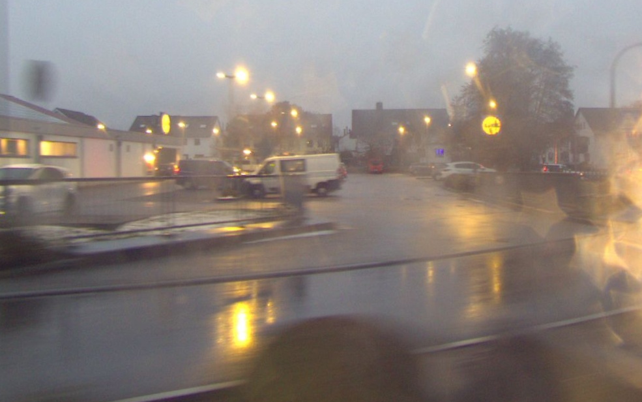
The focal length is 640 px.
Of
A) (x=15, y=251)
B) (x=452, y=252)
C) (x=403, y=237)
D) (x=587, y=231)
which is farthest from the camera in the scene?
(x=587, y=231)

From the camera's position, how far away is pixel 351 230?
1368 centimetres

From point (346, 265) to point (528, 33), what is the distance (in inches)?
2710

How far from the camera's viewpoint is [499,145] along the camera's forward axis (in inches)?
1600

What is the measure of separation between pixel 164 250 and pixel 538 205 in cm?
1207

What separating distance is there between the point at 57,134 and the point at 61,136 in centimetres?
77

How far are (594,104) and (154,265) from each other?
19290 mm

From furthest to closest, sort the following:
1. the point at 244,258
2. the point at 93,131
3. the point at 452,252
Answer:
the point at 93,131 > the point at 452,252 > the point at 244,258

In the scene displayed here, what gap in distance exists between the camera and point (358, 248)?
11.1 metres

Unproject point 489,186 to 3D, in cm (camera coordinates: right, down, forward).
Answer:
(885, -71, 3343)

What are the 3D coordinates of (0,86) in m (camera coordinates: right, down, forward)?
(-8.14, -2.81, 16.34)

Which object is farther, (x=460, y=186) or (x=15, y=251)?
(x=460, y=186)

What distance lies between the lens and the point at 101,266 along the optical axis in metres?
9.03

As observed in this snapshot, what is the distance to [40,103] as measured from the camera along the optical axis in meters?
9.04

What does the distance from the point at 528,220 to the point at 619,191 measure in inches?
369

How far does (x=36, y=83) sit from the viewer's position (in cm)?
923

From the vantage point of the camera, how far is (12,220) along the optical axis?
9.08 meters

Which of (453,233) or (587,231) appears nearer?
(453,233)

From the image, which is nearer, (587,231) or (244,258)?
(244,258)

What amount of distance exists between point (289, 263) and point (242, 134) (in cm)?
2735

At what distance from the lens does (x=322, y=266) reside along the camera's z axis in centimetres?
973

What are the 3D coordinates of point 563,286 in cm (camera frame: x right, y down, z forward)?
(286, 97, 758)

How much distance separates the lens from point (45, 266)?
891cm
